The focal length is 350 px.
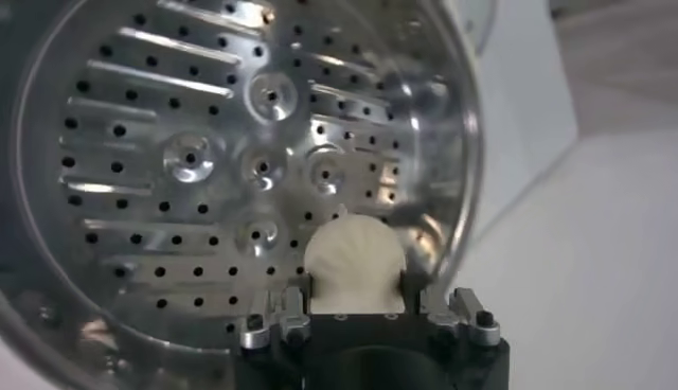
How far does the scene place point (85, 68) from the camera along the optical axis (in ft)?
0.665

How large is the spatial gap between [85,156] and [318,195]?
157 mm

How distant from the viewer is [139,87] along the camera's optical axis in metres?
0.217

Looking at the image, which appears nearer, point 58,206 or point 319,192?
point 58,206

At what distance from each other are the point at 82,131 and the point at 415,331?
219 mm

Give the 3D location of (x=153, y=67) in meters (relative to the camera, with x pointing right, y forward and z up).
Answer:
(-0.119, 0.219, 0.085)

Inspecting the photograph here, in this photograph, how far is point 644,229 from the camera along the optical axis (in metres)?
0.455

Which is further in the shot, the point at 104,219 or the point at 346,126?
the point at 346,126

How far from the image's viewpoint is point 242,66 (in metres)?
0.244

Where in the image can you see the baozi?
(353,262)

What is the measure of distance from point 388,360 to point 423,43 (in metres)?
0.219

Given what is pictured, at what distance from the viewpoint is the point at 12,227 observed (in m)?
0.191

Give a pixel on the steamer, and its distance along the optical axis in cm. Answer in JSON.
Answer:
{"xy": [213, 180], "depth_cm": 24.6}

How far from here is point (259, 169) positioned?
0.259 metres

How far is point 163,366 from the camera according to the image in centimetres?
22.5

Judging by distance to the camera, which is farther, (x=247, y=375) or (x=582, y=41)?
(x=582, y=41)

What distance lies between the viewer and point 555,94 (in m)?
0.608

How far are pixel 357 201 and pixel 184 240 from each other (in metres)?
0.137

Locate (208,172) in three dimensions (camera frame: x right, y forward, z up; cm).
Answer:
(-9.3, 24.4, 2.0)
